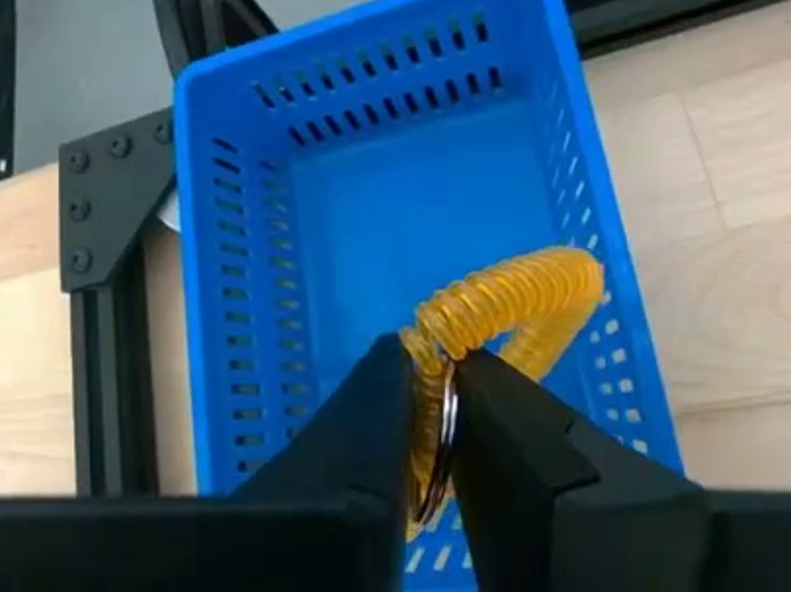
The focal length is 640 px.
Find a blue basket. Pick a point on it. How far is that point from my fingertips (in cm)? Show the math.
Where the fingertips would meet: at (419, 357), depth ≈ 11.0 cm
Blue basket: at (325, 200), depth ≈ 22.2 cm
Ahead = object depth - fingertip depth = 22.2 - 11.0 = 11.2 cm
Right of the fingertips ≈ -2.2 cm
Down from the fingertips ≈ -3.5 cm
Total distance = √(ahead² + right² + down²) = √(11.2² + (-2.2)² + (-3.5)²) = 11.9 cm
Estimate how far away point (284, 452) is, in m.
0.067
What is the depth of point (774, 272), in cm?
17.6
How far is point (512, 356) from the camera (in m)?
0.116
